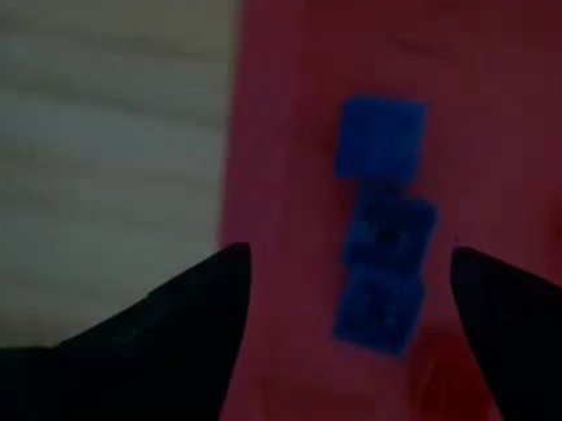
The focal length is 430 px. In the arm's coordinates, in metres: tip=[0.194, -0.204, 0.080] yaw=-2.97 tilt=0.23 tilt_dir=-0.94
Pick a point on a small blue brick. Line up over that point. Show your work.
Small blue brick: at (381, 137)
Where the gripper would land: (358, 208)
Offset right in the picture ≈ 0.008 m
Offset up in the picture ≈ 0.028 m
Picture right, in the arm's axes = (cos(yaw), sin(yaw)) = (cos(-2.97), sin(-2.97)) = (-0.985, -0.171)
Picture up, in the arm's axes = (-sin(yaw), cos(yaw)) = (0.171, -0.985)
Move = offset right × picture right + offset up × picture up = 0.008 × (-0.985, -0.171) + 0.028 × (0.171, -0.985) = (-0.003, -0.029) m
Goal = tip + move = (0.194, -0.204) + (-0.003, -0.029) = (0.191, -0.233) m
Length of the move = √((-0.003)² + (-0.029)²) = 0.029 m
Lined up already (within 0.02 m)? 0.029 ≥ 0.02, so no
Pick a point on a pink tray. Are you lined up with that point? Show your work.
Pink tray: at (544, 45)
Where the gripper would land: (358, 208)
Offset right in the picture ≈ 0.076 m
Offset up in the picture ≈ 0.066 m
Picture right, in the arm's axes = (cos(yaw), sin(yaw)) = (cos(-2.97), sin(-2.97)) = (-0.985, -0.171)
Picture up, in the arm's axes = (-sin(yaw), cos(yaw)) = (0.171, -0.985)
Move = offset right × picture right + offset up × picture up = 0.076 × (-0.985, -0.171) + 0.066 × (0.171, -0.985) = (-0.064, -0.078) m
Goal = tip + move = (0.194, -0.204) + (-0.064, -0.078) = (0.130, -0.282) m
Length of the move = √((-0.064)² + (-0.078)²) = 0.101 m
Lined up (within 0.02 m)? 0.101 ≥ 0.02, so no
